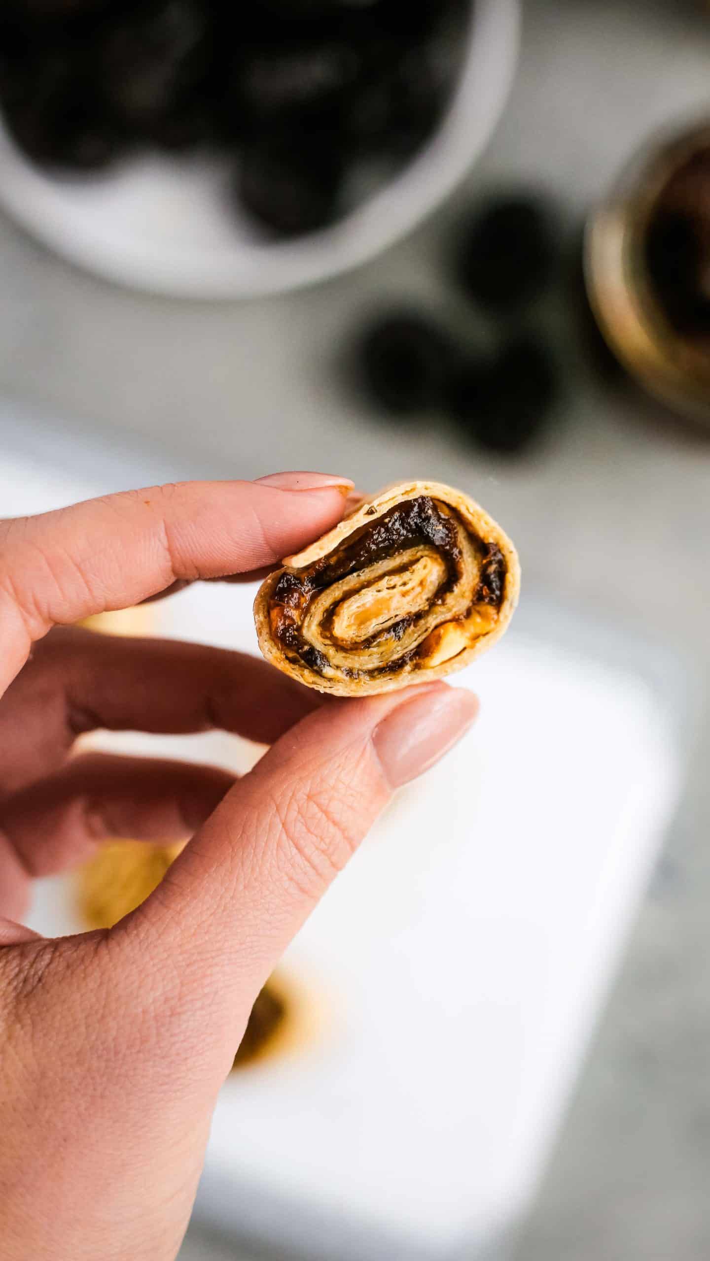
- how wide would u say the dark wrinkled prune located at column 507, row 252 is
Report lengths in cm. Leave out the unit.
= 3.1
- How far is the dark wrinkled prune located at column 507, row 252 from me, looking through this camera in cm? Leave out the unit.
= 35.0
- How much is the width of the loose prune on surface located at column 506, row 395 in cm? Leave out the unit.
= 3.1
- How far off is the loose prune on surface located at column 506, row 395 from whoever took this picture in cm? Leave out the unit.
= 35.1
